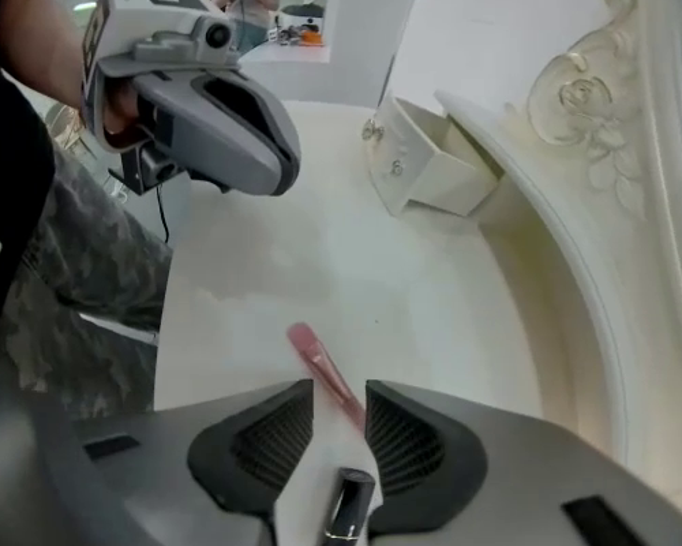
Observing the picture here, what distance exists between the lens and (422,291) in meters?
0.168

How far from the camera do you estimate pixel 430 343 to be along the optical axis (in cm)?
14.7

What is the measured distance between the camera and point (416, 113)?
231 millimetres

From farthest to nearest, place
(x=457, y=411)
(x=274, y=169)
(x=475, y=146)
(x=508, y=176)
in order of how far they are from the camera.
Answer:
(x=475, y=146) > (x=508, y=176) > (x=274, y=169) > (x=457, y=411)

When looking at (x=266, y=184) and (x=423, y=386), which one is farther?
(x=423, y=386)

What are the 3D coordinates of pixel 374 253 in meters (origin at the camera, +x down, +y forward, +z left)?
(-0.017, 0.178, -0.029)

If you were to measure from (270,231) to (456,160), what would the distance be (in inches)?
7.00

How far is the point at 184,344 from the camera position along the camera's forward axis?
11.7cm

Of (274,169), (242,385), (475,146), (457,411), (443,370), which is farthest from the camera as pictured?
(475,146)

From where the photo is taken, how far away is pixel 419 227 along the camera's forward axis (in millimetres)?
204

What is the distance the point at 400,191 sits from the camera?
182mm

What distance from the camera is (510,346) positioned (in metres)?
0.157

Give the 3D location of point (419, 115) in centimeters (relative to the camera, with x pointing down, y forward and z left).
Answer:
(-21.6, 23.3, -10.7)

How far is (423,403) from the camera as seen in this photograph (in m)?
0.071

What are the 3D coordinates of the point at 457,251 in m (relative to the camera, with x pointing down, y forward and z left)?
(-0.022, 0.198, -0.122)

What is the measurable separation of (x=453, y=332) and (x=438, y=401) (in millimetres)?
99

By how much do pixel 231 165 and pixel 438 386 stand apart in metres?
0.190

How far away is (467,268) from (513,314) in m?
0.071

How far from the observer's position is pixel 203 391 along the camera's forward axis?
107mm

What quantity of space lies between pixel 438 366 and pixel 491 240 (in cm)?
17.6

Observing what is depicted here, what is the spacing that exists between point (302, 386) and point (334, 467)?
0.212ft

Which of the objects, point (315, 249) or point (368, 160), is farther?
point (368, 160)

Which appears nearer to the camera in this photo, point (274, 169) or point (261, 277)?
point (274, 169)
